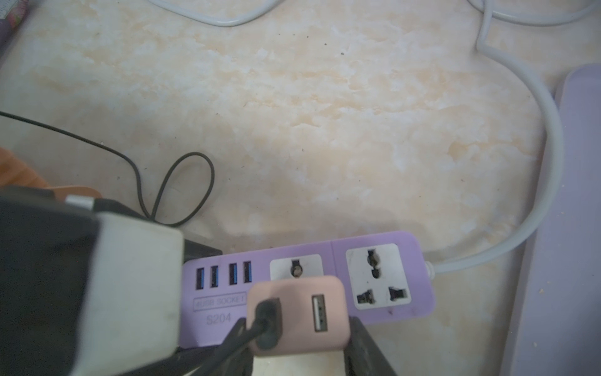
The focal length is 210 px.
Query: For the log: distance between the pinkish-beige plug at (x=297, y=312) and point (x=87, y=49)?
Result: Approx. 347 mm
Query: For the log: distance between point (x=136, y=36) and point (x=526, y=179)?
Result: Approx. 405 mm
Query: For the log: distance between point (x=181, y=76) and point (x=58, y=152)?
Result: Approx. 132 mm
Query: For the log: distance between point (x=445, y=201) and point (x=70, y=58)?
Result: Approx. 406 mm
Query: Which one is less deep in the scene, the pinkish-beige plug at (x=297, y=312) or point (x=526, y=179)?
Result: The pinkish-beige plug at (x=297, y=312)
